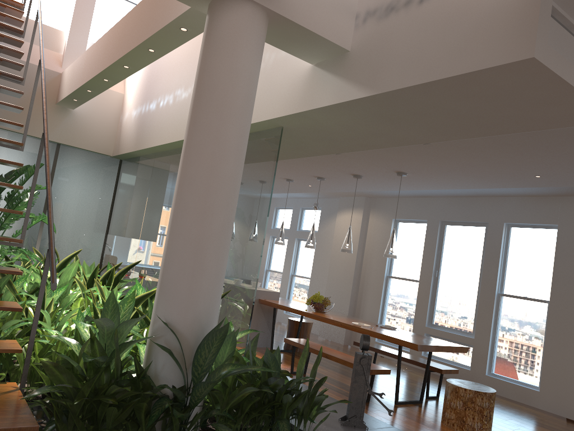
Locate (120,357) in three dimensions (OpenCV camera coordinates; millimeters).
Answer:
(-805, 686, 2409)

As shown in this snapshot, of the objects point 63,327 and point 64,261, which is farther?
point 64,261

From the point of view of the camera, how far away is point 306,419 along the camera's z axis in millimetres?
2740

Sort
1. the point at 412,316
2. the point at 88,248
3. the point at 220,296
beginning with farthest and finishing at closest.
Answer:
the point at 412,316, the point at 88,248, the point at 220,296

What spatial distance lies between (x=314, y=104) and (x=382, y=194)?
5.69 meters

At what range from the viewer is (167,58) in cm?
536

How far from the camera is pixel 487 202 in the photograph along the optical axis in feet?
23.9

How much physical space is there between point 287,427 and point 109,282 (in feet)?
8.47

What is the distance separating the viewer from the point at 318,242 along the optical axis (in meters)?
10.2

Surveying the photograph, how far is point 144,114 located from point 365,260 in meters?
4.95

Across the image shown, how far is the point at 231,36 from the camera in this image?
8.16ft

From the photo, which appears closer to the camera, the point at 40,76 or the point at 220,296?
the point at 220,296

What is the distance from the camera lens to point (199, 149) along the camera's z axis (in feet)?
8.01

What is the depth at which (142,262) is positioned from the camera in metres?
5.26

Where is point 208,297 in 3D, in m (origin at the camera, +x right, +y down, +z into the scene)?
(-0.38, 0.40, 2.42)

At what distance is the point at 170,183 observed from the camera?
5.06 metres

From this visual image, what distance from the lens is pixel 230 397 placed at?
2.46m

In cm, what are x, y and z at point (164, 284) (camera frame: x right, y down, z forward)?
(-59, 34, 241)

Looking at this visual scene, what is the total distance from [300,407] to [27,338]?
155 centimetres

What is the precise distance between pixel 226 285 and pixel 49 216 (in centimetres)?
161

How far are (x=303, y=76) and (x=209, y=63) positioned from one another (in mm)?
915

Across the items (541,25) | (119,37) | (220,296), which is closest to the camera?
(541,25)
